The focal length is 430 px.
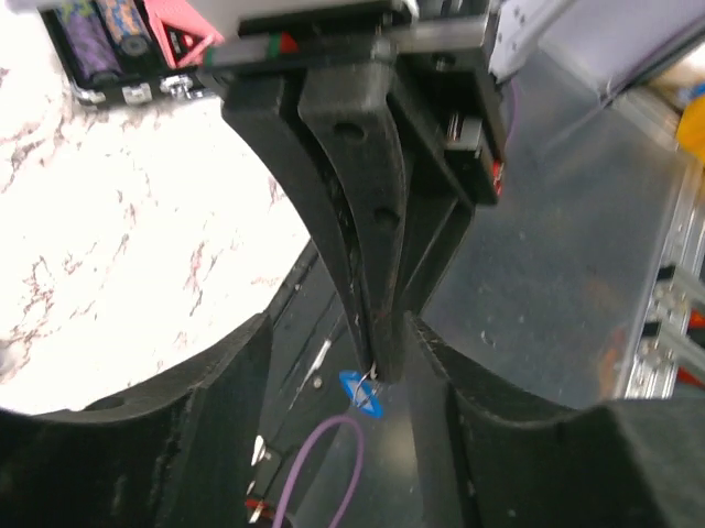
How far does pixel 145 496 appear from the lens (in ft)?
0.204

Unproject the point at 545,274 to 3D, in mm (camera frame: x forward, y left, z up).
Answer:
(651, -288, -8)

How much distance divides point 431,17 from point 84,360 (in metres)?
0.472

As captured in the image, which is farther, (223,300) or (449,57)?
(223,300)

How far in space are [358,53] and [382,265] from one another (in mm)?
66

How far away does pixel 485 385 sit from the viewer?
0.086 m

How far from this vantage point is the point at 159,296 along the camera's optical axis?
472 millimetres

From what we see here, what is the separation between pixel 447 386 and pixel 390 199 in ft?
0.188

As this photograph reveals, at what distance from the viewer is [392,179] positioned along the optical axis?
0.380ft

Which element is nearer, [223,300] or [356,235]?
[356,235]

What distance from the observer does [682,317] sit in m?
0.719

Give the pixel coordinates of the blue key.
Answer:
(364, 393)

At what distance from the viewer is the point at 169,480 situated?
66 mm

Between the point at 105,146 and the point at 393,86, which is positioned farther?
the point at 105,146

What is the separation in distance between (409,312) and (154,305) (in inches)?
15.73

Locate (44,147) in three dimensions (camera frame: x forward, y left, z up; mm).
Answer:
(465, 339, 133)

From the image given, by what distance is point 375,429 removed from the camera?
0.517m

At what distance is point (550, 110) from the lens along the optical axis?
73.0 centimetres
